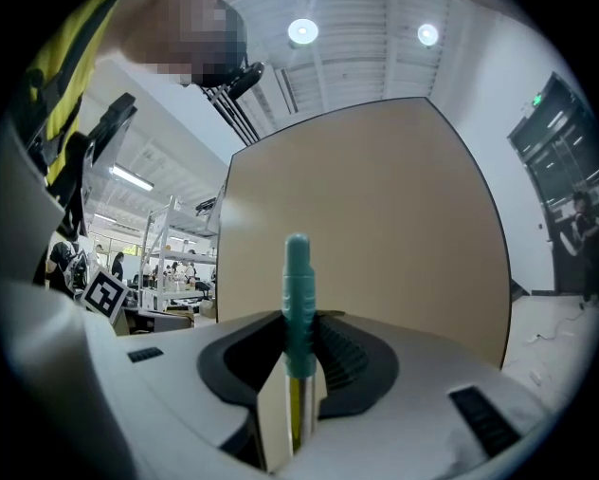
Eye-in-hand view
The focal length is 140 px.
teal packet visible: Nope.
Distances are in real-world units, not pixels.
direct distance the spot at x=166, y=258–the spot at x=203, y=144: 1325 millimetres.
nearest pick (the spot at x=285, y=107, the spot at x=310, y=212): The spot at x=310, y=212.
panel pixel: x=374, y=207
